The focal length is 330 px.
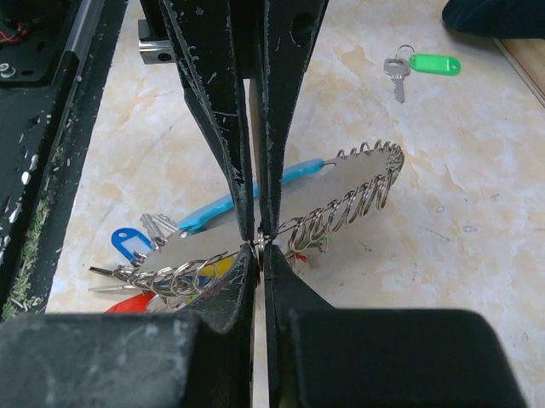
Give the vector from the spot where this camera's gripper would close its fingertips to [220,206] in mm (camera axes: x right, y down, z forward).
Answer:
(-34, -20, 92)

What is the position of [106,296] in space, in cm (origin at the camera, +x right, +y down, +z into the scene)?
(-11.8, 6.4, 23.5)

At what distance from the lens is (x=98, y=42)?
1.189ft

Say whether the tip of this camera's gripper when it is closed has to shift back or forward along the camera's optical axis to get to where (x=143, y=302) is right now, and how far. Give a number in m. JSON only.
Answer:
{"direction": "forward", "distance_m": 0.076}

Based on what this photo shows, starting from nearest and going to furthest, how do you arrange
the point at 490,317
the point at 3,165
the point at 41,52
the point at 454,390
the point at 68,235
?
the point at 454,390
the point at 490,317
the point at 68,235
the point at 3,165
the point at 41,52

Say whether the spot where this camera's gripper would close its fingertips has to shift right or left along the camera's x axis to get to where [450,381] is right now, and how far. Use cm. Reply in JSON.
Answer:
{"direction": "right", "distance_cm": 2.0}

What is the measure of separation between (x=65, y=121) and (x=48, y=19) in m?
0.115

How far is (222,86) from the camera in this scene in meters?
0.105

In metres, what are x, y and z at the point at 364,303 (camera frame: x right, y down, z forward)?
(0.063, 0.067, 0.231)

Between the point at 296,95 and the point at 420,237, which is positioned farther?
the point at 420,237

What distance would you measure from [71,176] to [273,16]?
0.269m

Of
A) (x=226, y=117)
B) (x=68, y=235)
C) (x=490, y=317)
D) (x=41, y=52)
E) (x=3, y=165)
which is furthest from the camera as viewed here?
(x=41, y=52)

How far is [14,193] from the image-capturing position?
26.9cm

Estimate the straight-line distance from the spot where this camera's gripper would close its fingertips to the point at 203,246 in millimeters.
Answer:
31

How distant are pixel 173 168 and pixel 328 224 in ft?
0.545

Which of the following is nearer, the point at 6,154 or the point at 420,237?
the point at 420,237

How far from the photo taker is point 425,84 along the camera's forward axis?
0.311 metres

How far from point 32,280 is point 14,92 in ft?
0.601

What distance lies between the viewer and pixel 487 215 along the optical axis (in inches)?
10.07

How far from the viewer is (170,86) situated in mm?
315

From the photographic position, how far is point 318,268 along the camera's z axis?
24.1 centimetres

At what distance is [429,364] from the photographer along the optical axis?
0.031 meters

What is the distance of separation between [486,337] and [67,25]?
1.436ft

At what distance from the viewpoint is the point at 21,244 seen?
10.38 inches

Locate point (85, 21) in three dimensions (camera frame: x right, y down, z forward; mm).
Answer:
(-202, -200, 356)

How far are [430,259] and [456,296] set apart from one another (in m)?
0.029

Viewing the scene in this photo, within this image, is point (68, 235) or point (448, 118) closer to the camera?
point (68, 235)
